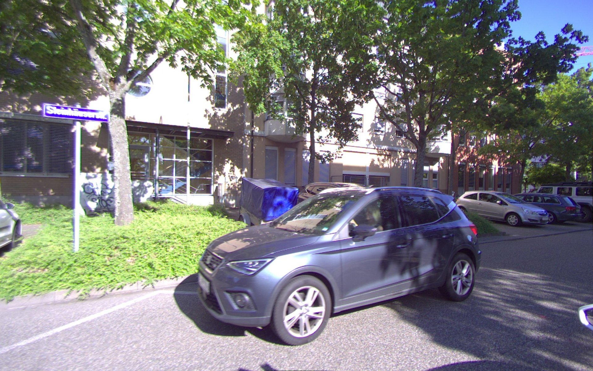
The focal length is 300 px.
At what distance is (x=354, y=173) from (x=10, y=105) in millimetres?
18319

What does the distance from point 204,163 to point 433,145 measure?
61.7 ft

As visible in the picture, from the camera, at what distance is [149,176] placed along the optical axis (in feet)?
52.2

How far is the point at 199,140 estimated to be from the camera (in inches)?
789

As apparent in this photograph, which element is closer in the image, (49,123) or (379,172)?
(49,123)

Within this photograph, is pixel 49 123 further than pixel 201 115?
No

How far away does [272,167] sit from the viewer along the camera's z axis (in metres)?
19.6

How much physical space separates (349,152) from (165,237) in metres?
18.7

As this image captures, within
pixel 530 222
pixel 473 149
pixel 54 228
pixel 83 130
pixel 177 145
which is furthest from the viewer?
pixel 473 149

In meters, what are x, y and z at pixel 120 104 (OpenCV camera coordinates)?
(-3.94, -1.76, 6.72)

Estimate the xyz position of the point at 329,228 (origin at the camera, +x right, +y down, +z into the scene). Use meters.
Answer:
(0.38, 0.48, 3.74)

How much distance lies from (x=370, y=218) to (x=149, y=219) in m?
5.47

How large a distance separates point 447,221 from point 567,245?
6971 mm

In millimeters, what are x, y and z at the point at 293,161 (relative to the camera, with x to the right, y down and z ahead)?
(-336, -1718, 20417)

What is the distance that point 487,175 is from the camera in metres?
33.2

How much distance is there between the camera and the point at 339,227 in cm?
370

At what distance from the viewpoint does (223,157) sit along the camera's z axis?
17914 millimetres

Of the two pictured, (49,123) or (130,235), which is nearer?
(130,235)

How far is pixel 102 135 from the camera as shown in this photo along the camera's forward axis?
48.9 feet

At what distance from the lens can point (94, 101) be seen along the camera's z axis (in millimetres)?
14700

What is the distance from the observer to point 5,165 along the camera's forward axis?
44.3 ft

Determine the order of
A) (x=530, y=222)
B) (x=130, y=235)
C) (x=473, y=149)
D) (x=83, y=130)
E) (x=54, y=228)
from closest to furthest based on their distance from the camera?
(x=130, y=235) < (x=54, y=228) < (x=530, y=222) < (x=83, y=130) < (x=473, y=149)

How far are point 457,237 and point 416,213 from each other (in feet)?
2.06
